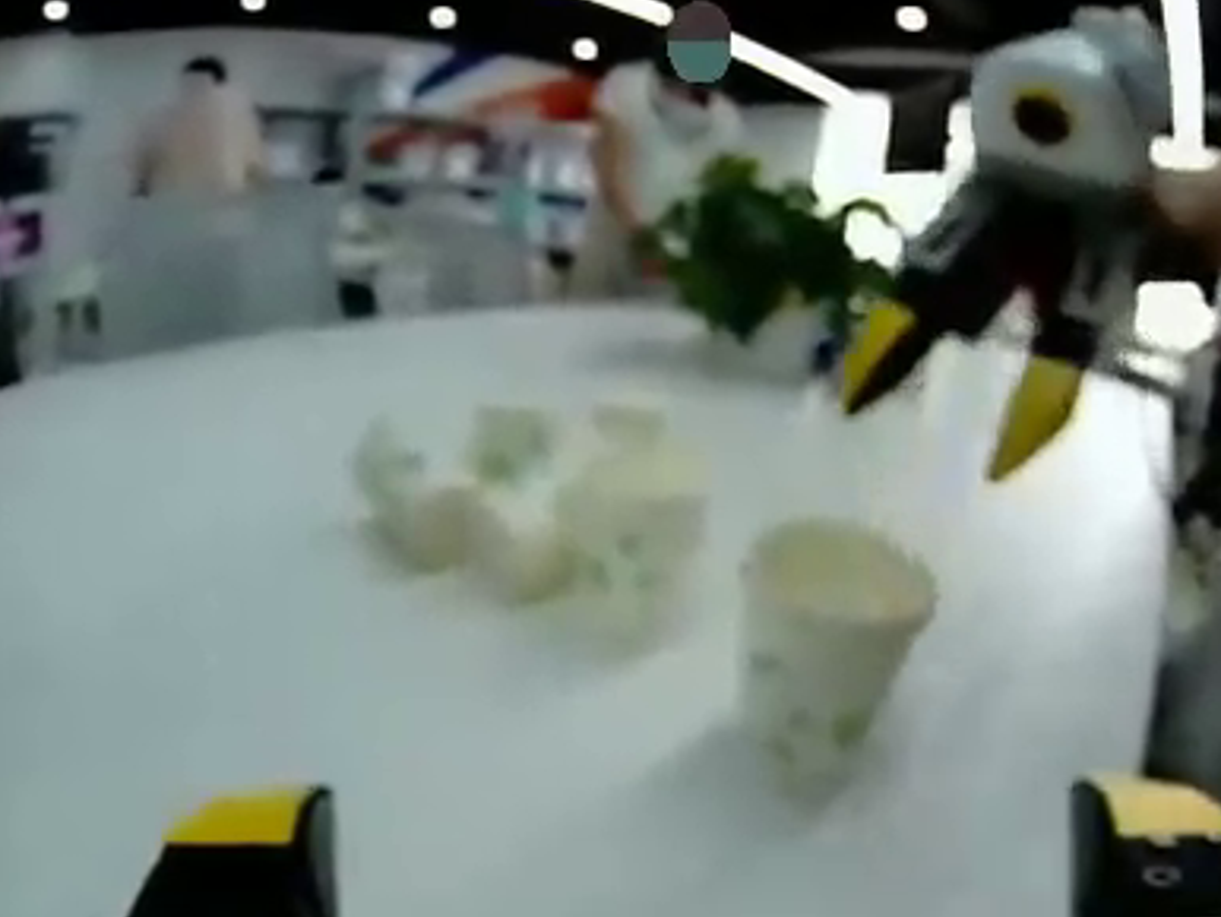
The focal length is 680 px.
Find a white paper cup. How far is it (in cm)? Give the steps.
Position in the image: (634, 510)
Edge pixels: (570, 543), (700, 543)
Size in the image = 700 - 570 = 130 px
True size ≈ 6.2 cm
Depth = focal length * true size / size in the image = 680 * 6.2 / 130 = 32.4 cm
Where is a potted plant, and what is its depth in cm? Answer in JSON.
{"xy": [754, 257], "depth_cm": 81.1}
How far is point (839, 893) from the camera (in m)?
0.201
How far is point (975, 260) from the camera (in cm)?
24.0
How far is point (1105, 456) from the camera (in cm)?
82.2
